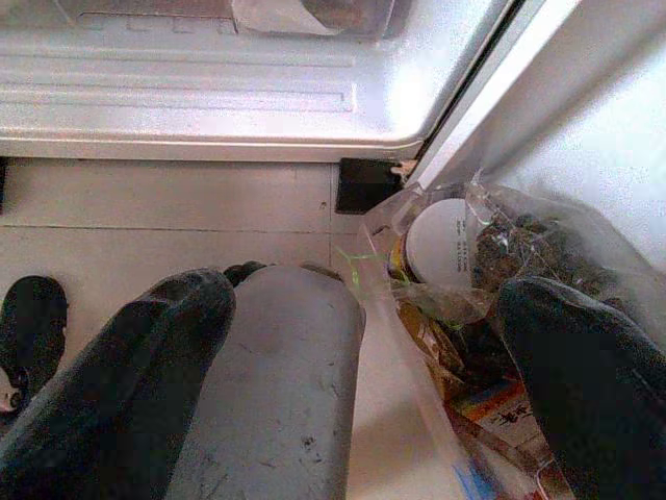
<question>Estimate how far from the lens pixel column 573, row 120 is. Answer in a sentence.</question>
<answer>The depth is 26.7 cm.</answer>
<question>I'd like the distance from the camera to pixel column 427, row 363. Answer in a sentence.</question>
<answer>I'd estimate 38.6 cm.</answer>
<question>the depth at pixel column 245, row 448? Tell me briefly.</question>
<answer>Roughly 10.1 cm from the viewpoint.</answer>
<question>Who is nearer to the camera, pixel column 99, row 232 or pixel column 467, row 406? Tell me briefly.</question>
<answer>Closer: pixel column 467, row 406</answer>
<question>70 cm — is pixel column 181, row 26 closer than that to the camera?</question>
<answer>yes</answer>
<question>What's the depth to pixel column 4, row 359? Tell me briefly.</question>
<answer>Estimated at 45.8 cm.</answer>
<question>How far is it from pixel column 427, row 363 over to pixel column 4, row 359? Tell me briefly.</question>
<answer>Somewhere around 45.1 cm.</answer>
